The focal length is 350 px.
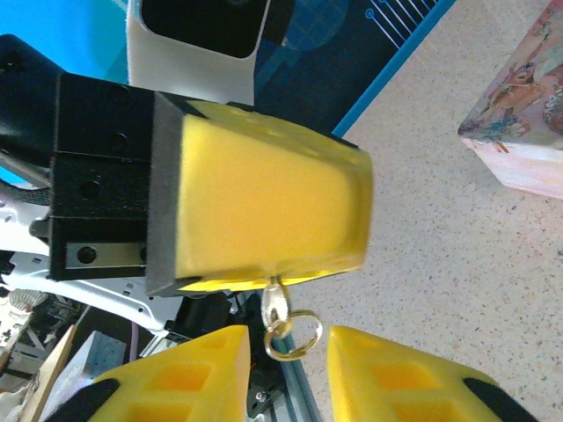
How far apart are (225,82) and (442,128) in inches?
16.40

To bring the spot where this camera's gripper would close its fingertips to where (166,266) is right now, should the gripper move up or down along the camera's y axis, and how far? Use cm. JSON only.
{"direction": "up", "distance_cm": 2.3}

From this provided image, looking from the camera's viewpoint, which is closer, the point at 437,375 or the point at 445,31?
the point at 437,375

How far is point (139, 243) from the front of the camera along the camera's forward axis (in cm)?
12.5

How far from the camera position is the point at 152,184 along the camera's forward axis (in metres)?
0.09

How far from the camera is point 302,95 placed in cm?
71.1

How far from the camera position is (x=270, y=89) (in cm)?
69.1

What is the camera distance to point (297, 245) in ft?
0.21

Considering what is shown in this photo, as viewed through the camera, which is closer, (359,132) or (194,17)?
(194,17)

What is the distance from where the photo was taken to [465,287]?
12.98 inches

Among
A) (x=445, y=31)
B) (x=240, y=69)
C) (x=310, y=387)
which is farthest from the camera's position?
(x=445, y=31)

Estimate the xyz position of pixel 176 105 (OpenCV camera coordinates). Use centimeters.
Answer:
(-2.4, -2.5, 7.8)

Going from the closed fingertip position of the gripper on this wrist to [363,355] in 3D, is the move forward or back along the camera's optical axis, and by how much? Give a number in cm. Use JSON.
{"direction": "back", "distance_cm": 2.1}

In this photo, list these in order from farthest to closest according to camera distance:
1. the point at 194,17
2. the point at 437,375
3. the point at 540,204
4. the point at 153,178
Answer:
1. the point at 540,204
2. the point at 194,17
3. the point at 153,178
4. the point at 437,375

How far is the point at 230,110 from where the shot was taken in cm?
9.5

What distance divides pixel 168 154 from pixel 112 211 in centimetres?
4.7

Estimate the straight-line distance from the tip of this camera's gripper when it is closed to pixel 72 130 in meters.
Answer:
0.09

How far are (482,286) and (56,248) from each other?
1.102ft

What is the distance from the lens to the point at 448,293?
13.38 inches

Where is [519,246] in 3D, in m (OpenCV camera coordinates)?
(0.215, 0.029, 0.310)

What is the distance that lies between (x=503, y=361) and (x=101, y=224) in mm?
307

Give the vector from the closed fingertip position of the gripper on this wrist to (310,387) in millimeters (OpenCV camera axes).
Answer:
(32, 173, 318)

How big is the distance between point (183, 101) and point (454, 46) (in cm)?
61.1

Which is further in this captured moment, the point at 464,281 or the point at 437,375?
the point at 464,281

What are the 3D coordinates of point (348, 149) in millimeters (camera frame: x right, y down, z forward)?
(17, -16, 87)

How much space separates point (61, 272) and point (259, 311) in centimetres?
46.5

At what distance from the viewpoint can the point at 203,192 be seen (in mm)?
68
